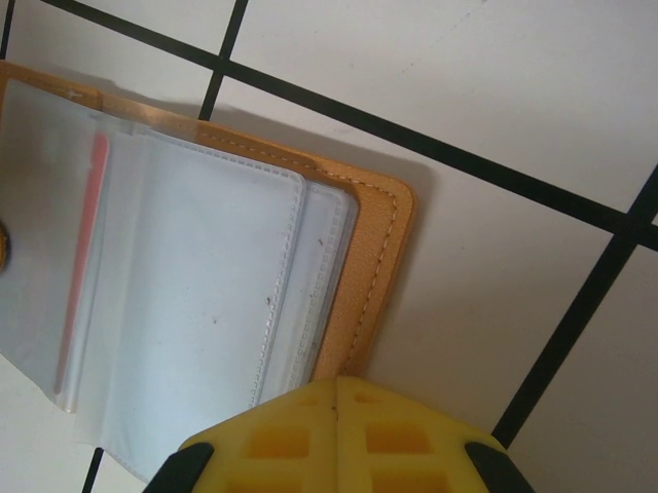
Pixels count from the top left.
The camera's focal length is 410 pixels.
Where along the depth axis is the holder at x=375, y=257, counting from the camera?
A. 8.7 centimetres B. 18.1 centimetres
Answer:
A. 8.7 centimetres
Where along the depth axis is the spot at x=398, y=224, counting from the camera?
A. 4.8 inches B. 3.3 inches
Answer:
B. 3.3 inches
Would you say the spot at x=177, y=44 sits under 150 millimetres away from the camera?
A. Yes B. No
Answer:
A. Yes
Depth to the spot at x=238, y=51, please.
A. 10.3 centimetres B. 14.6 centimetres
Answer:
A. 10.3 centimetres
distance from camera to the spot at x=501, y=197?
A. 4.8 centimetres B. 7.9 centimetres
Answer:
B. 7.9 centimetres
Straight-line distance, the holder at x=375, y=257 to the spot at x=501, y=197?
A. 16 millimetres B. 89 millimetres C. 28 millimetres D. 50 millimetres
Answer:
C. 28 millimetres
